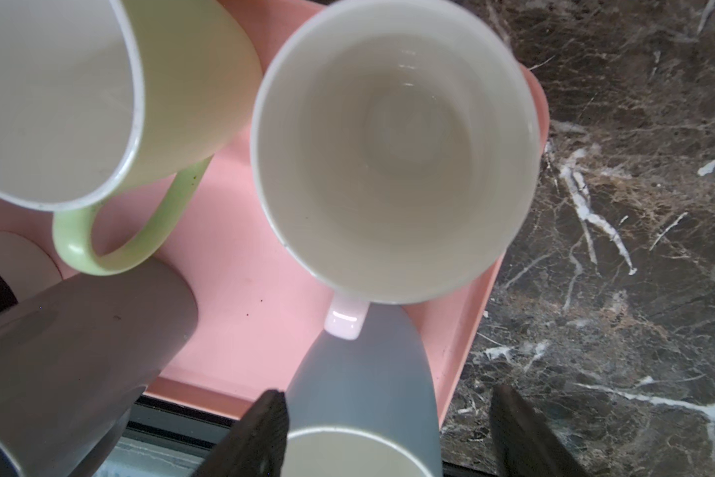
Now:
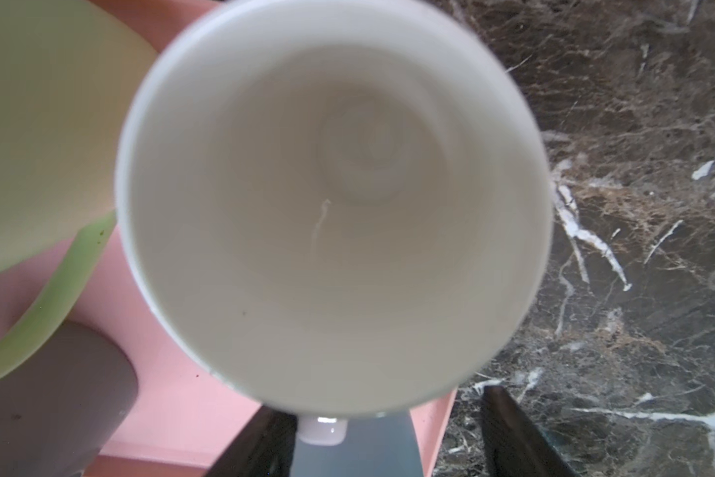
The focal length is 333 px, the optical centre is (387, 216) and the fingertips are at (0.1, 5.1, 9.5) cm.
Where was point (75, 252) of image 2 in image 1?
[174, 190]
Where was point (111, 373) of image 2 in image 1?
[180, 302]
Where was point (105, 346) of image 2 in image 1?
[177, 280]
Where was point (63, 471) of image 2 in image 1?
[136, 379]
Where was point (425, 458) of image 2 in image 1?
[439, 402]
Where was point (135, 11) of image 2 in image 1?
[236, 4]
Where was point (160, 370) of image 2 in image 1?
[217, 308]
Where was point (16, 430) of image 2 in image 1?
[115, 328]
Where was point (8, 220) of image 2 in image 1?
[169, 141]
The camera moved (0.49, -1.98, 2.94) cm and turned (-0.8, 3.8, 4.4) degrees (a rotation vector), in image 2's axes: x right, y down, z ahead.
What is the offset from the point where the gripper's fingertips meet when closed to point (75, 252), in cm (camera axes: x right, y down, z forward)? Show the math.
Match in image 1: (174, 190)
Lens distortion: small
With the camera's turn undone = (174, 190) rotated by (0.8, -3.8, -4.4) degrees = (140, 202)
Shift in x = 140 - 75 = 65 px
Pixels from centre = 140 - 387 = -247 px
Depth = (focal length * move right - pixels from centre * move ahead) / shift = (333 * 0.49 - (-247) * 2.94) / 65 = (163.17 - (-726.18)) / 65 = 889.35 / 65 = 13.7 cm
Right of the camera = (x - centre x) * depth / focal length = (75 - 387) * 13.7 / 333 = -12.8 cm
Down from the camera = (y - centre y) * depth / focal length = (252 - 216) * 13.7 / 333 = 1.5 cm
Offset = (right, down, depth) - fingertips = (-12.8, 1.5, 13.7) - (0.1, 5.1, 9.5) = (-12.9, -3.6, 4.2) cm
Would closing now pinch that exact spot? no
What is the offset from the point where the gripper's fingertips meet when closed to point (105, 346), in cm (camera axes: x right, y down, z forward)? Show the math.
Match in image 1: (177, 280)
Lens distortion: small, but non-square pixels can throw off triangulation
Depth ≈ 18.8 cm
Right of the camera ≈ -16.0 cm
Down from the camera ≈ 6.8 cm
Offset = (right, down, depth) - fingertips = (-16.0, 6.8, 18.8) - (0.1, 5.1, 9.5) = (-16.1, 1.7, 9.3) cm
Would closing now pinch that exact spot? no
